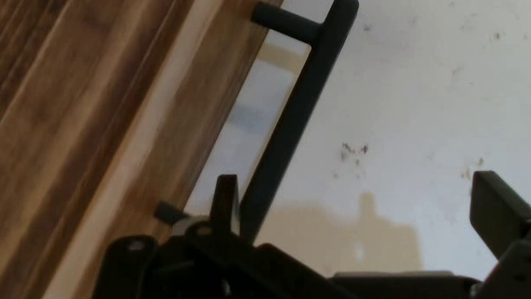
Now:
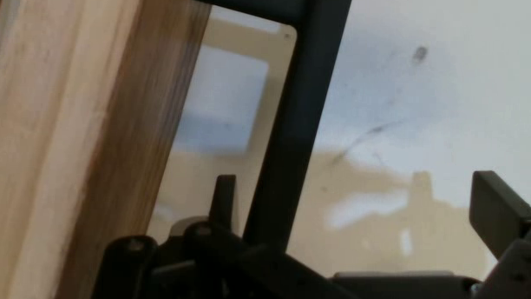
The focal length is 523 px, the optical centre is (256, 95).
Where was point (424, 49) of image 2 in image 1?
out of view
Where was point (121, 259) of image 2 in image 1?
on the gripper
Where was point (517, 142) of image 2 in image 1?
out of view
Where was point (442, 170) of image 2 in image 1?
out of view
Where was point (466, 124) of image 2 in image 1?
out of view
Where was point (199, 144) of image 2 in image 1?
out of view
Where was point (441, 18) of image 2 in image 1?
out of view
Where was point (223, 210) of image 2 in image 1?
on the gripper
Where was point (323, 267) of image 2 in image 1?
out of view
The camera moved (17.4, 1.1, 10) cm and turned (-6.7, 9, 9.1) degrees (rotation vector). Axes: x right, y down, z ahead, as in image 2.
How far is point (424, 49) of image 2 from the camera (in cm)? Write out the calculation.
In image 1: out of view, so can't triangulate
Depth by eye ≈ 25.1 cm
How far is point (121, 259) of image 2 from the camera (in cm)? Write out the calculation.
In image 1: it moves with the camera, so can't triangulate
Depth by eye ≈ 11.5 cm
